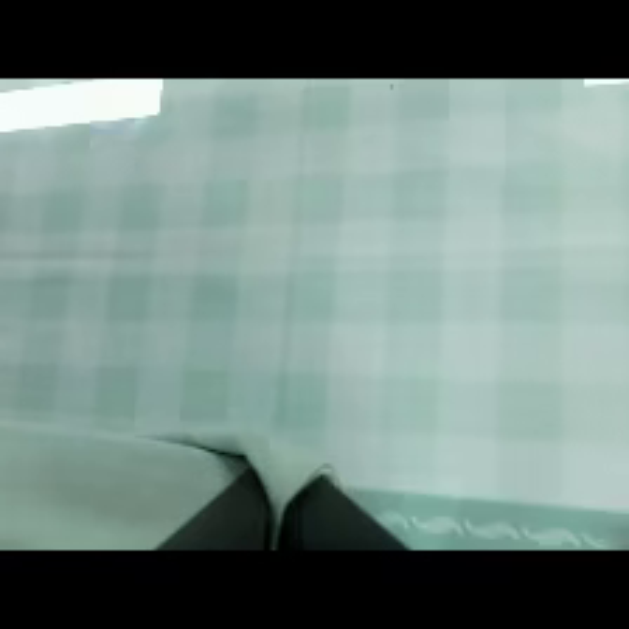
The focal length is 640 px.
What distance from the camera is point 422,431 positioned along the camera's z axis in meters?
0.447

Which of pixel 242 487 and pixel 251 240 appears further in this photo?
pixel 251 240

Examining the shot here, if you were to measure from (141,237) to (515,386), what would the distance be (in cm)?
31.9

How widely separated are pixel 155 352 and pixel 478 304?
251 millimetres

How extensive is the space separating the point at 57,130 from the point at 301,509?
1.770 ft

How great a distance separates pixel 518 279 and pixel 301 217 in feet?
0.549

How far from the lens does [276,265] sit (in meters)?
0.504

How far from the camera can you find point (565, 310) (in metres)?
0.436

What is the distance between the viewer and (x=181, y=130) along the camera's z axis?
55.2 centimetres

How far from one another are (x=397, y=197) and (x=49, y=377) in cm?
32.2

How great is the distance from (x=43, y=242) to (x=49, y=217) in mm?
24

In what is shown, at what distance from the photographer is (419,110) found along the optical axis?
0.490 metres

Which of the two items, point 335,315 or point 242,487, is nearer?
point 242,487

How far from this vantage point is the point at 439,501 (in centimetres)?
43.4

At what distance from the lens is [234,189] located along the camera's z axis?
1.726ft

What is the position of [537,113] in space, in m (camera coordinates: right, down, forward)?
(0.191, -0.170, 0.465)

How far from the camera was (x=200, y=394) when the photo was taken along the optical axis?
0.502m

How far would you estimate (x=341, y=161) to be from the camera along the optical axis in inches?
19.78

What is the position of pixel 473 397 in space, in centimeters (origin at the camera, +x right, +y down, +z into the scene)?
(13.7, 3.3, 44.2)

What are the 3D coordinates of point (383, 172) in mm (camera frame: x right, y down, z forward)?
(84, -135, 491)

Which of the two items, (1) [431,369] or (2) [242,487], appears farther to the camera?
(1) [431,369]
